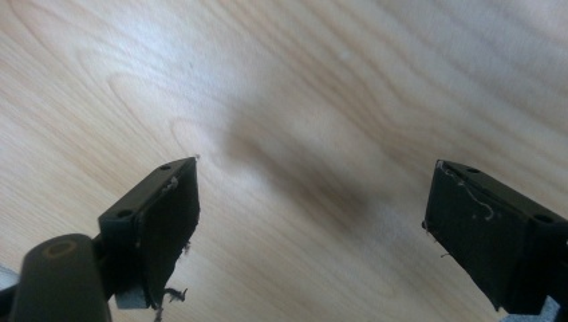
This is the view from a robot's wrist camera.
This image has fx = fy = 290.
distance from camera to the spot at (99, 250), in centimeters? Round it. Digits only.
6
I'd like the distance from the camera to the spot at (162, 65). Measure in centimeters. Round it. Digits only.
11
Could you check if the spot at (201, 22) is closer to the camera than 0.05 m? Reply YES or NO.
NO
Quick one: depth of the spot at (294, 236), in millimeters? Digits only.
130
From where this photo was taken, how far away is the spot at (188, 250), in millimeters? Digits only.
138
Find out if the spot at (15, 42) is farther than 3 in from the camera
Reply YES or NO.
YES
